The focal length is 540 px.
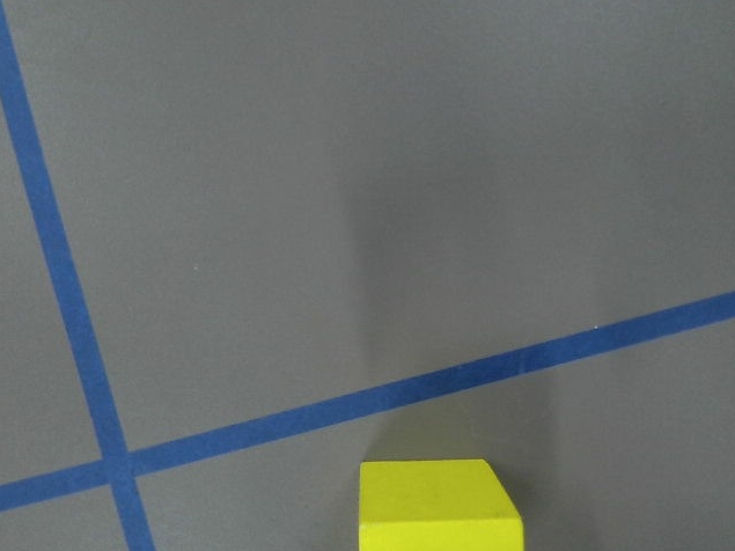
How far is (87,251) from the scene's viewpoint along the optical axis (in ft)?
0.67

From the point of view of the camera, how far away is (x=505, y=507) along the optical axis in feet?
0.54

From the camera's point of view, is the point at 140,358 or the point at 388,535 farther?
the point at 140,358

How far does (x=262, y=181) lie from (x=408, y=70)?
0.07 meters

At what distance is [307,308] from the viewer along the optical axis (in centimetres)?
20.4

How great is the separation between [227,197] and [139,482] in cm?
11.5

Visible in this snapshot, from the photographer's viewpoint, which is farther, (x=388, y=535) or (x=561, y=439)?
(x=561, y=439)

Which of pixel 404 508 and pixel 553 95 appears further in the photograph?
pixel 553 95

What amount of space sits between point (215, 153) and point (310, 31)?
0.06 m

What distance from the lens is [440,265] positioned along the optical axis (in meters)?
0.20

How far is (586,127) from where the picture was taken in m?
0.20

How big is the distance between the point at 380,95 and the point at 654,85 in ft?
0.34

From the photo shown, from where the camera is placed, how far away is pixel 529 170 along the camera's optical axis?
20.3cm

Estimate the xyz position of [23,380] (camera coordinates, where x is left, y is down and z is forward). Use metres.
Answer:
(0.131, 0.040, 0.204)

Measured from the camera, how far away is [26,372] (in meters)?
0.20

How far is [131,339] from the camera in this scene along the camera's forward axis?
0.20 meters

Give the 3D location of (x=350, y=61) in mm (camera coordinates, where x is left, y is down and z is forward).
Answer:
(6, -80, 201)

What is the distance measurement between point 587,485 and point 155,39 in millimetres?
236

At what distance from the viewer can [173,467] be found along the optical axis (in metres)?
0.21

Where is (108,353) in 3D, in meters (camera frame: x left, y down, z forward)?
(0.099, 0.030, 0.204)

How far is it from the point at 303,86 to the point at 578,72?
0.338ft
